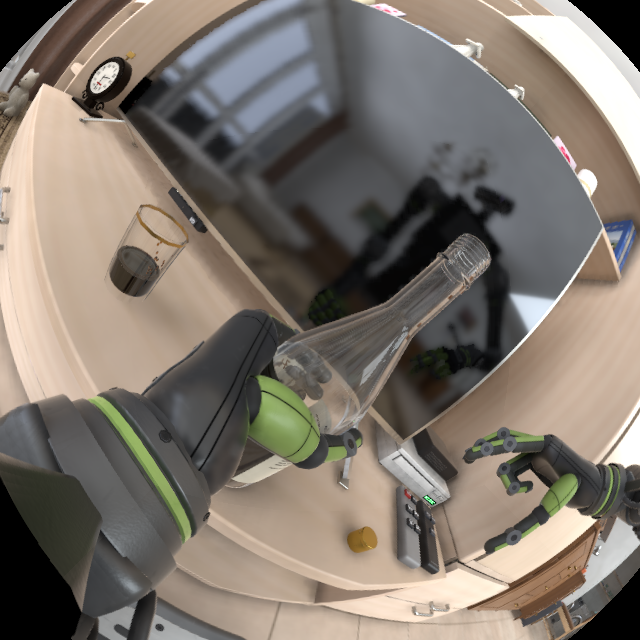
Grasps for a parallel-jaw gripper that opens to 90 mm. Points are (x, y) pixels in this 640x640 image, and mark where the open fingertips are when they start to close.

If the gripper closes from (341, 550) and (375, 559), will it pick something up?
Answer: No

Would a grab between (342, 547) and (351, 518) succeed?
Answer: No

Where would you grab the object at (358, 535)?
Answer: [[351, 523], [365, 560]]

